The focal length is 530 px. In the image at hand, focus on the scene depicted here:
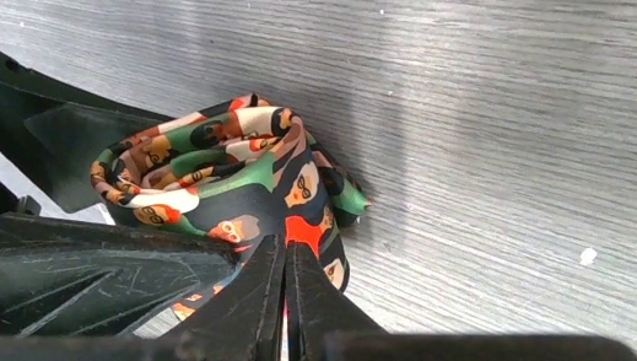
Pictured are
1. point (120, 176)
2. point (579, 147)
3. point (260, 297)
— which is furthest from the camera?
point (120, 176)

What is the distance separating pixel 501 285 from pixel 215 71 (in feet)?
0.458

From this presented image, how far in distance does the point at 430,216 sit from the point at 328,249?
1.48 inches

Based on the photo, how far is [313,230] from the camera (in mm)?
179

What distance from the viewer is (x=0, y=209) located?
202 millimetres

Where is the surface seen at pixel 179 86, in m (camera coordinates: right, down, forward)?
(-0.064, -0.043, 0.241)

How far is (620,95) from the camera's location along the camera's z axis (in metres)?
0.139

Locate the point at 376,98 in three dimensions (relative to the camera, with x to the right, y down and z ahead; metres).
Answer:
(0.019, -0.028, 0.182)

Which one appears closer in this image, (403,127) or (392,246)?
(403,127)

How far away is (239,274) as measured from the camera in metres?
0.112

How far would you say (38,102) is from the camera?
0.185 meters

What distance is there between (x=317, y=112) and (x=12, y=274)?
0.376 ft

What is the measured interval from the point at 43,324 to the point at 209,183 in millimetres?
67

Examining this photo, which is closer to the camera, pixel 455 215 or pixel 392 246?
pixel 455 215

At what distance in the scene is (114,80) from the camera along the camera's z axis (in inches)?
10.66

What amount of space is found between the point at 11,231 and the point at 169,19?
0.122 m

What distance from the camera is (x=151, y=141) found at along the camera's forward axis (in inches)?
7.43

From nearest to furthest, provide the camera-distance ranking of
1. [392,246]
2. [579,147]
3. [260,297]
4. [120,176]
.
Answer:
[260,297] → [579,147] → [120,176] → [392,246]

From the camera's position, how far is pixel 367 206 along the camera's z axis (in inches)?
7.87

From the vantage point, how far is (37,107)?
7.33 inches

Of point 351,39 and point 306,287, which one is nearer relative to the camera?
point 306,287

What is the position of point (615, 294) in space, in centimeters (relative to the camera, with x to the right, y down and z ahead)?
(8.8, 3.4, 15.9)

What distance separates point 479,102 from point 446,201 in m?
0.037
